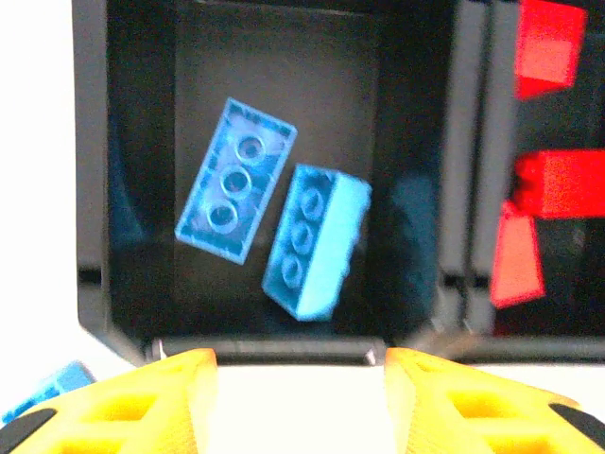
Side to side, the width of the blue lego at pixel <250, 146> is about 31 millimeters.
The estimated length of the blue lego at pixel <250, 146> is 64 millimeters.
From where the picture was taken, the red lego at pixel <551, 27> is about 155 millimeters away.
